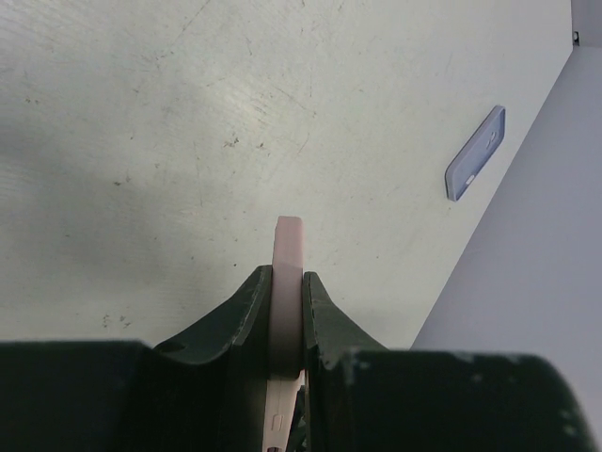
Comparing how far pixel (x=427, y=413) and pixel (x=318, y=303) are from the camera, the farther is pixel (x=318, y=303).
From where the picture was taken, pixel (x=408, y=153) is about 43.6 cm away.
From the camera's viewpoint, the closer of pixel (x=416, y=264) and pixel (x=423, y=195) is pixel (x=423, y=195).
